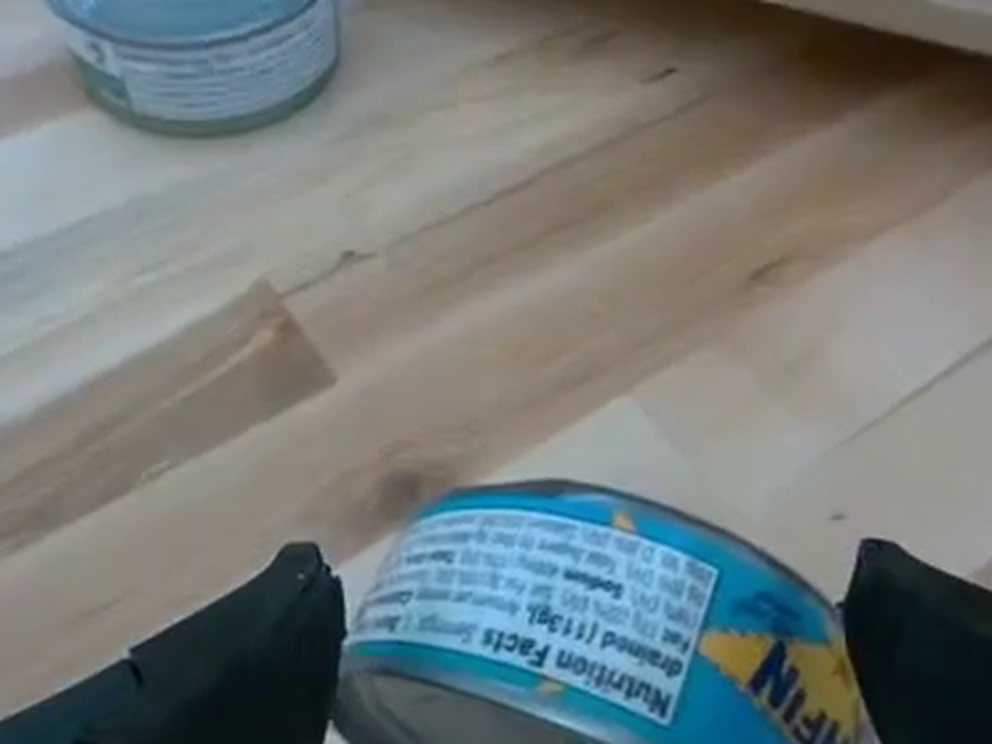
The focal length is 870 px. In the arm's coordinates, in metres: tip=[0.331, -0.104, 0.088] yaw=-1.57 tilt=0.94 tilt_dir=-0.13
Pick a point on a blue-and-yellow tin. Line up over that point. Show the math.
Blue-and-yellow tin: at (585, 673)
Going straight down, the gripper lands at: (591, 590)
Gap right in the image ~ -0.002 m
Gap up in the image ~ -0.011 m
Image right, in the arm's axes = (cos(yaw), sin(yaw)) = (cos(-1.57), sin(-1.57)) = (0.001, -1.000)
Image up, in the arm's axes = (-sin(yaw), cos(yaw)) = (1.000, 0.001)
Move = gap right * image right + gap up * image up = -0.002 * (0.001, -1.000) + (-0.011) * (1.000, 0.001) = (-0.011, 0.002) m
Target = tip + move = (0.331, -0.104) + (-0.011, 0.002) = (0.320, -0.102) m
Distance to move = sqrt((-0.011)**2 + 0.002**2) = 0.011 m
Lined up before the move (within 0.02 m)? 0.011 < 0.02, so yes
